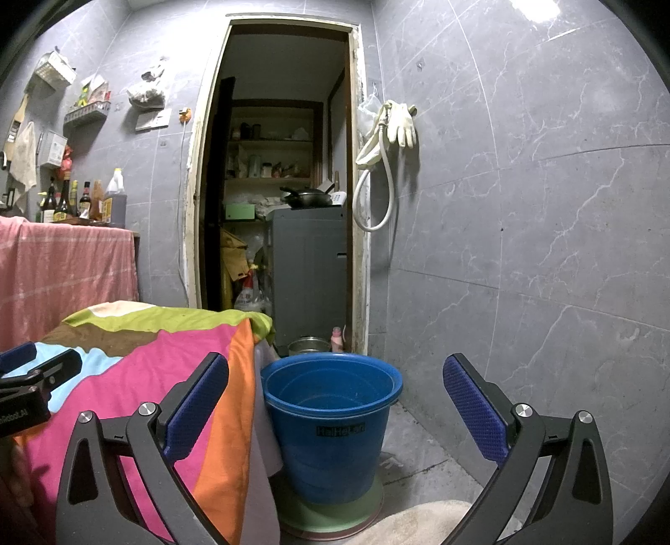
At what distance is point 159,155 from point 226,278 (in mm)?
1108

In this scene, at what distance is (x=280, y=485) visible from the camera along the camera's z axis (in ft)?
1.330

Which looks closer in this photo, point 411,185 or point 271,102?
point 411,185

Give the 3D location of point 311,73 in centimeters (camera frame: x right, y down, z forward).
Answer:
(-17.0, -166.4, 158.4)

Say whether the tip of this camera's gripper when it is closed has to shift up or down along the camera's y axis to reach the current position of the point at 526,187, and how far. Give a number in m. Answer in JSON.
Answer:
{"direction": "up", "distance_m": 0.235}

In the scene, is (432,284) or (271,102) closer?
(432,284)

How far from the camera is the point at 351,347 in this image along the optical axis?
117.9 cm

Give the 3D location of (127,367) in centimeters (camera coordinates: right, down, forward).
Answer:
(-27.4, 11.9, 24.9)

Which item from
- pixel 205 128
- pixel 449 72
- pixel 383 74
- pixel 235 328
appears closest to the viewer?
pixel 235 328

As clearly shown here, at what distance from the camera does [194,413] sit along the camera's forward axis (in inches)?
2.93

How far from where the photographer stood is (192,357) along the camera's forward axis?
317 mm

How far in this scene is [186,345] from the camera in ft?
1.159

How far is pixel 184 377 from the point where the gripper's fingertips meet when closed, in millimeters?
250

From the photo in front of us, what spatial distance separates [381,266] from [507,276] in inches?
24.68

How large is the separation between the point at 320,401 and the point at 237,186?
1.996 meters

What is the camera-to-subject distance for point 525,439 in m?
0.049

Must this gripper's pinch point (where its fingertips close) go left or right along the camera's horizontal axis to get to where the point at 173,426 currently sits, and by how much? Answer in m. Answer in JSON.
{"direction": "left", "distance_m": 0.051}

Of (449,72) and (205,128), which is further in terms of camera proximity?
(205,128)

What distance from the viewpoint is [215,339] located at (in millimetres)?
378

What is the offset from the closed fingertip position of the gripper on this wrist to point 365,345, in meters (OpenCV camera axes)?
(0.147, 0.261, 0.997)

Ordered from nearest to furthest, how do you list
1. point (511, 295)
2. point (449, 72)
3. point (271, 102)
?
1. point (511, 295)
2. point (449, 72)
3. point (271, 102)

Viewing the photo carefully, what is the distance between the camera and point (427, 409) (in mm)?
794

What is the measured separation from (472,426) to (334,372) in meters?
0.519

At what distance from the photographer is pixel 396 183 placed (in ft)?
3.237

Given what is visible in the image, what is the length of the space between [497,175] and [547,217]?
178 mm

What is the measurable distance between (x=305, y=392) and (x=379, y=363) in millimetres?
186

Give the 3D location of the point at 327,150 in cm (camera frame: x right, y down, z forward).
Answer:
(-4.5, -113.3, 207.4)
